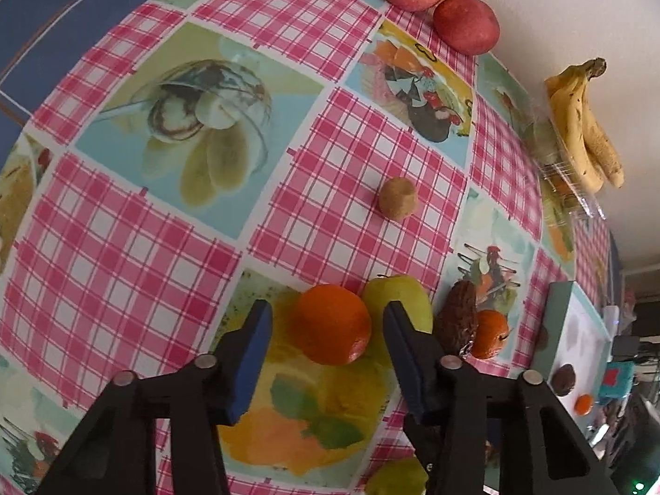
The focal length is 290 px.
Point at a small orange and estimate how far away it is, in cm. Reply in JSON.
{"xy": [332, 325], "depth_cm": 11.6}
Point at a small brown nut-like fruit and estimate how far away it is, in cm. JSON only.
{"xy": [399, 200], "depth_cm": 15.7}
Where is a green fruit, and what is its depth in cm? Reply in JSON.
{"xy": [404, 289], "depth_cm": 13.4}
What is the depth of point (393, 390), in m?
0.157
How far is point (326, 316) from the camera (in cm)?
11.7
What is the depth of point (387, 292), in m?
0.134
